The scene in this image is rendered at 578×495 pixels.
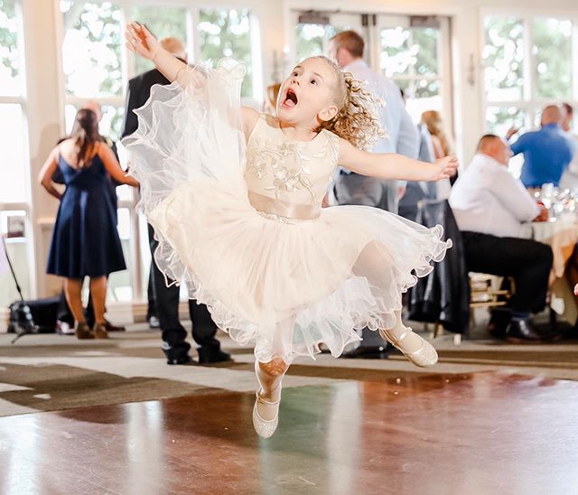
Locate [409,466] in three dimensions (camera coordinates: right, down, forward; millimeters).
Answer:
(324, 589, 2744)

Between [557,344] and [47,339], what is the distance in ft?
11.3

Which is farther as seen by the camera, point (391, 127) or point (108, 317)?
point (108, 317)

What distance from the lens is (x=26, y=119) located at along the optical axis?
319 inches

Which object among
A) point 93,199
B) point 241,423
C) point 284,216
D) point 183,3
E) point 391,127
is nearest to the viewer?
point 284,216

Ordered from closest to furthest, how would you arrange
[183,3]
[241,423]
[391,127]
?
[241,423] < [391,127] < [183,3]

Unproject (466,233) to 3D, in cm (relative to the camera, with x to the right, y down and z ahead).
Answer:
(104, -8, 600)

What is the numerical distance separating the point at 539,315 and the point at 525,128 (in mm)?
3155

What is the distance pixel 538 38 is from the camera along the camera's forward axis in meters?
10.1

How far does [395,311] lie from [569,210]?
3.63 m

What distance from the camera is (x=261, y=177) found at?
298 centimetres

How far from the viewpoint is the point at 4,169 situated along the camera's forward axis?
816 cm

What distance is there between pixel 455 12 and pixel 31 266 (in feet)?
15.0

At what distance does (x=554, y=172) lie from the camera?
24.7ft

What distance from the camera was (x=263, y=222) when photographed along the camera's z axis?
9.59 feet

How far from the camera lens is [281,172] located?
9.74 ft

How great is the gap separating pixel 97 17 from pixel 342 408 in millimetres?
5517

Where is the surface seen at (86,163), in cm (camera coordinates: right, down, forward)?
(-138, -58, 697)

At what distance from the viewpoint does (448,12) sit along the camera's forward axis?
955 cm

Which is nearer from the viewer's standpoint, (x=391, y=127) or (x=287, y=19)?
(x=391, y=127)

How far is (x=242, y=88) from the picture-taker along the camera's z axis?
8875 mm

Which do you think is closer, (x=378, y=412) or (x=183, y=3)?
(x=378, y=412)

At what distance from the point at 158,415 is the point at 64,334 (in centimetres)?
381
